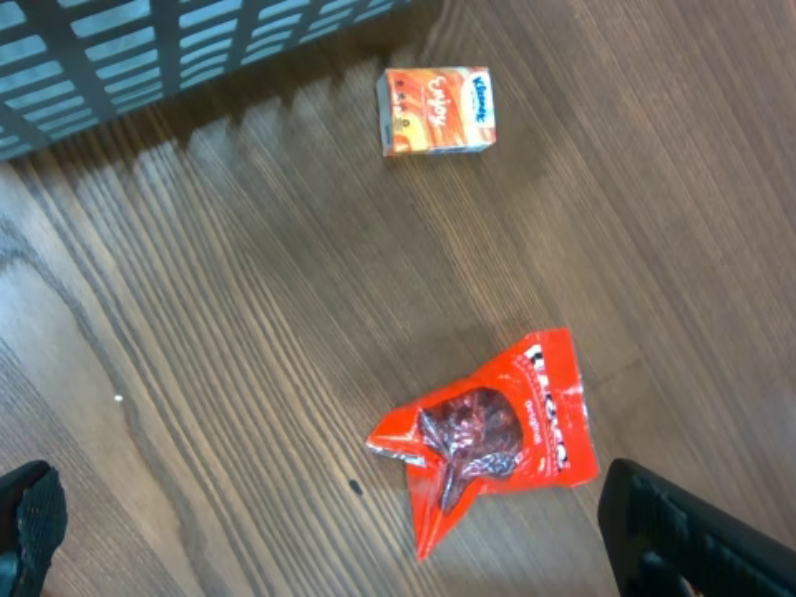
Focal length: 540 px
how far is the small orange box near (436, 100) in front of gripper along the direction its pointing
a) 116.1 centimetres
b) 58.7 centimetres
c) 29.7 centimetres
c
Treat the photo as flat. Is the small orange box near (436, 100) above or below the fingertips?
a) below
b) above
b
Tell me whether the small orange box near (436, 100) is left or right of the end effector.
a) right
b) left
a
